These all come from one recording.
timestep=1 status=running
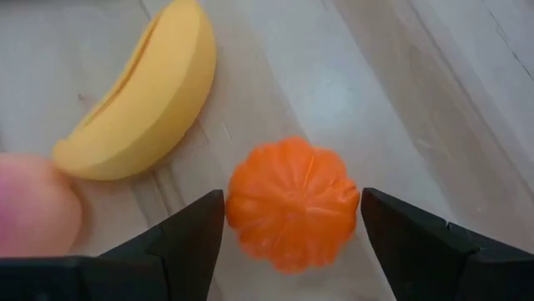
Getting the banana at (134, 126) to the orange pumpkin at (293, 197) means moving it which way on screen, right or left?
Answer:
Right
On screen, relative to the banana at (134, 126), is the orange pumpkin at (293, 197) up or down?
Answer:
Down
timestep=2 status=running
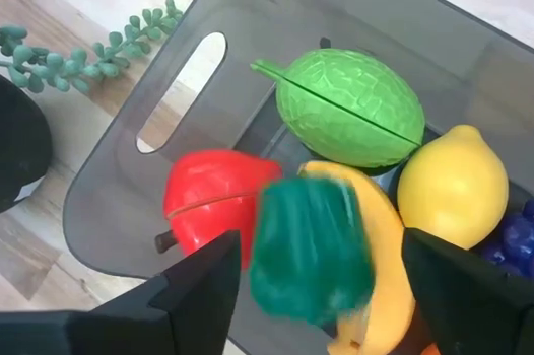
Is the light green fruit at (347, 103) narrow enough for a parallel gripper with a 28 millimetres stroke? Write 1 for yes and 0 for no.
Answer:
0
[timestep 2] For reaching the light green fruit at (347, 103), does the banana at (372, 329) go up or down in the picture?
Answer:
Up
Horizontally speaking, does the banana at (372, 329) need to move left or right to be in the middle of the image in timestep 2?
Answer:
Left
